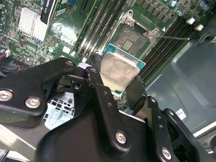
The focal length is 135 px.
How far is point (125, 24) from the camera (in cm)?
22.5
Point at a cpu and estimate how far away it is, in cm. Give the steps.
Position in the image: (120, 71)
Opposite edges: (101, 62), (132, 80)
Size in pixels = √((132 − 101)² + (80 − 62)²) = 36 px
Real size ≈ 4.1 cm
Depth = focal length × real size ÷ size in pixels = 135 × 4.1 ÷ 36 = 15.4 cm
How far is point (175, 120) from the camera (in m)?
0.104
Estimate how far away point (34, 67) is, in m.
0.081
